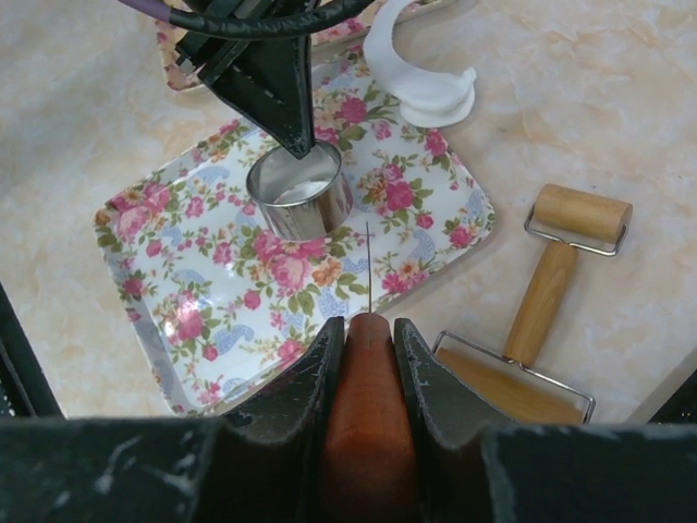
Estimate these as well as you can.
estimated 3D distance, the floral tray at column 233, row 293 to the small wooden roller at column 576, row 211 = 10.8 in.
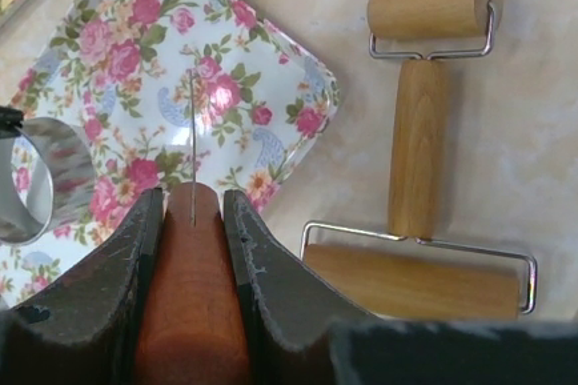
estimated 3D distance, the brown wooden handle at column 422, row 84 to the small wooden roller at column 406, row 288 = 4.0 in.
